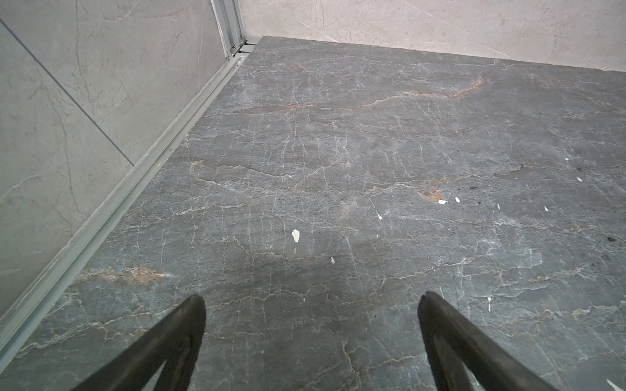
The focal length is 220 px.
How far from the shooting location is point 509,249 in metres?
0.17

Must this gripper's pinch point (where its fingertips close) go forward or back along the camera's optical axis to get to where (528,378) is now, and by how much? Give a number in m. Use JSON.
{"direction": "back", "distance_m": 0.035}

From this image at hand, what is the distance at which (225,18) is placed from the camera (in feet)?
1.23

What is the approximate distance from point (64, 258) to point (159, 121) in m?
0.18

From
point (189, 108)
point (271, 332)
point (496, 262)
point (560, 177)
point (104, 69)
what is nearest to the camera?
point (271, 332)

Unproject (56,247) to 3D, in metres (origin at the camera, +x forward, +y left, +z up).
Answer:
(0.210, 0.246, -0.056)

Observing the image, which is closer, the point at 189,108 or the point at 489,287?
the point at 489,287

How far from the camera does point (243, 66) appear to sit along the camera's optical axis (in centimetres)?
32.5

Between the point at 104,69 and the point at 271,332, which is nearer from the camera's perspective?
the point at 271,332

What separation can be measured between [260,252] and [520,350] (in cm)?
17.6

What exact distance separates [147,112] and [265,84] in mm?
155

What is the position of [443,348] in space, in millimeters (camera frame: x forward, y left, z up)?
(80, -47, -55)

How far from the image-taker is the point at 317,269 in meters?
0.16

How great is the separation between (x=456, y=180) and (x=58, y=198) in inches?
14.82

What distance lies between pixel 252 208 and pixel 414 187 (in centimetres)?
14.7

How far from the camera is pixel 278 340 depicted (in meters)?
0.14

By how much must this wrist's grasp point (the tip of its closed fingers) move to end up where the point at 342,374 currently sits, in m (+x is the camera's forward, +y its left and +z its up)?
(0.033, -0.018, -0.052)

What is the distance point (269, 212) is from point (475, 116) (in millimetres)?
257

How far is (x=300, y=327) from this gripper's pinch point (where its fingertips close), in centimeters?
5.8

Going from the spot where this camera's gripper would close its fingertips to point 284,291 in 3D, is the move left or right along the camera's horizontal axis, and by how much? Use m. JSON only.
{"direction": "left", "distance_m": 0.019}

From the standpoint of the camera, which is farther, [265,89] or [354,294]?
[265,89]

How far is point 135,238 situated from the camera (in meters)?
0.17

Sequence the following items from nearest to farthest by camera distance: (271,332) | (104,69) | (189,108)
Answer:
(271,332), (104,69), (189,108)

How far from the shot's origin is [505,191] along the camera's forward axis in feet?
0.65

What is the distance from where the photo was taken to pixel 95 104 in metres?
0.23

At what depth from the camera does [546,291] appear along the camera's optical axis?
151 millimetres

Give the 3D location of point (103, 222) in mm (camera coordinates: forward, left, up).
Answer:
(221, 211, -35)
